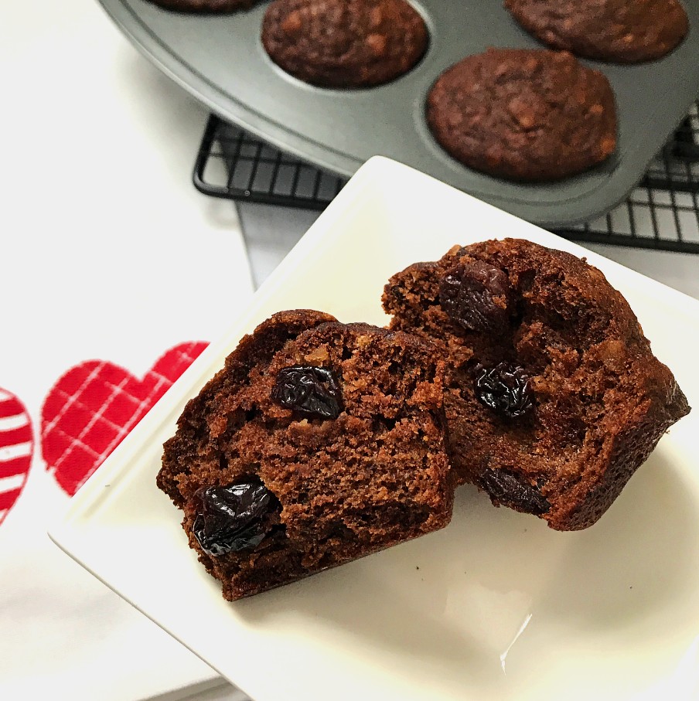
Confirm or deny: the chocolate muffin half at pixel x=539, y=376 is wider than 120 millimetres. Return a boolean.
False
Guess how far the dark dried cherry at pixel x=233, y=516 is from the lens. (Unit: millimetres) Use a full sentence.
The camera sees the dark dried cherry at pixel x=233, y=516 at a depth of 200 millimetres.
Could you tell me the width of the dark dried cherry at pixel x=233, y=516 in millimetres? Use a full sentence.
The dark dried cherry at pixel x=233, y=516 measures 14 millimetres across.
